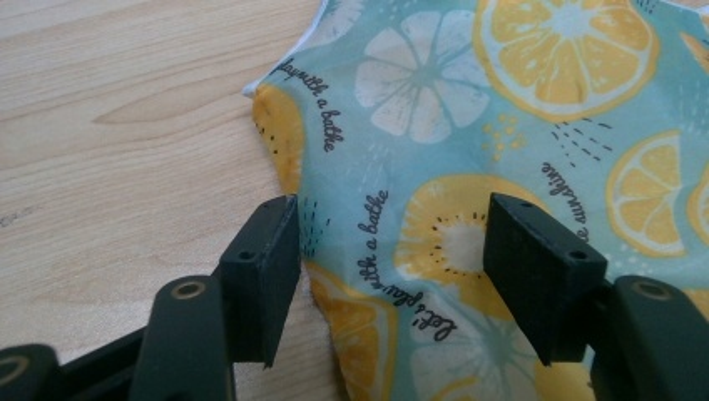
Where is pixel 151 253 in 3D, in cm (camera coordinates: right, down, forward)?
(-6.4, 1.6, 11.3)

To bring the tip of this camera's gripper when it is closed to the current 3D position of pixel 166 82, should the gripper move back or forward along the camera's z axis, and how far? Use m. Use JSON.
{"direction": "forward", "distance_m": 0.020}

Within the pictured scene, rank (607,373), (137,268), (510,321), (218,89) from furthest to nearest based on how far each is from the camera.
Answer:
(218,89) → (137,268) → (510,321) → (607,373)

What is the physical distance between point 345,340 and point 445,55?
0.090 metres

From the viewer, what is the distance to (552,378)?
0.261 feet

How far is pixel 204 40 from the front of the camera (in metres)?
0.141

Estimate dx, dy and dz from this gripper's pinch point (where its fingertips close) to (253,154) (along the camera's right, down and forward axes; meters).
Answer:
(-0.045, -0.024, 0.012)

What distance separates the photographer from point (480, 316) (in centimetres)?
8.5

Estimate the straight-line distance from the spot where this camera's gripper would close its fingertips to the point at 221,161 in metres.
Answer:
0.060

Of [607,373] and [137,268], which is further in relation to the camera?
[137,268]

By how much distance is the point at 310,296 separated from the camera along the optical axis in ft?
0.344

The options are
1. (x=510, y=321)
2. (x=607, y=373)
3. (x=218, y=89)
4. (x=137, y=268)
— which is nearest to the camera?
(x=607, y=373)

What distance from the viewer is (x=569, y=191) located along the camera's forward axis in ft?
0.341

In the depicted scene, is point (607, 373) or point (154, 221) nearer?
point (607, 373)

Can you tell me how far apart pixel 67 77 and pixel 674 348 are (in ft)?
0.599

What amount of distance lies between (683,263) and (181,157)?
0.507 feet

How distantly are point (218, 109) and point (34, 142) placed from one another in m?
0.062

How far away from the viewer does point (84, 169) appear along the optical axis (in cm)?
12.1

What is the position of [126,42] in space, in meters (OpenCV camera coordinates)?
(-0.088, -0.061, 0.138)

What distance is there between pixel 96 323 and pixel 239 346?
65mm

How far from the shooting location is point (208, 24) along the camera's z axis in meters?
0.143

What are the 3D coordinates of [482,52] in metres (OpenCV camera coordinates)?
(0.042, -0.048, 0.118)

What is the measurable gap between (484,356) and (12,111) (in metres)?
0.169

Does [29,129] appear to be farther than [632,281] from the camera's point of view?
Yes

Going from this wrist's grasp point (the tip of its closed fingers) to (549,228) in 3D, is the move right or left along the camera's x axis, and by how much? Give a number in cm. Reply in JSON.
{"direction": "right", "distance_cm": 3.1}

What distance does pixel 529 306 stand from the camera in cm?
7.5

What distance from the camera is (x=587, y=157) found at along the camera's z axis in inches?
4.35
